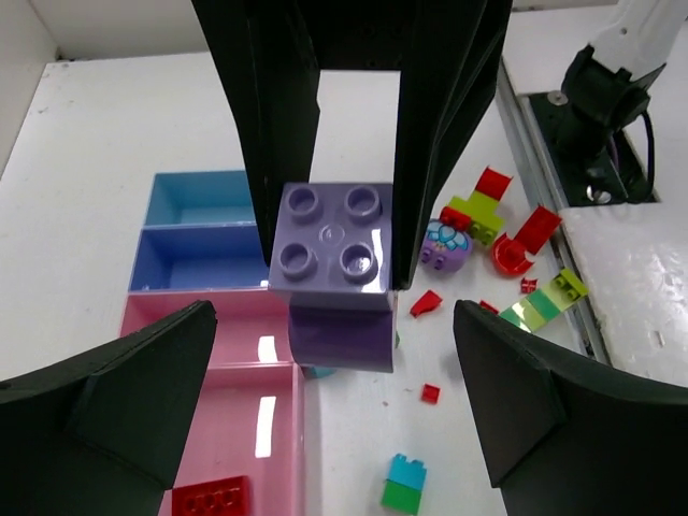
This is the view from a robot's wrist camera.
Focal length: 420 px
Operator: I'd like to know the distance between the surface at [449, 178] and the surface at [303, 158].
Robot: about 449 millimetres
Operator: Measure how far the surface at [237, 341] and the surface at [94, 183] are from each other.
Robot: about 311 millimetres
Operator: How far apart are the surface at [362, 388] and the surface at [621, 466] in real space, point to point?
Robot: about 384 millimetres
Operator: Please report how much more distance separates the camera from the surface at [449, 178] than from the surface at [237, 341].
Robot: about 101 millimetres
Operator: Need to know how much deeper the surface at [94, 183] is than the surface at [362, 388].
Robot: about 127 millimetres
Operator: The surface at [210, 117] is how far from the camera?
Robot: about 610 millimetres
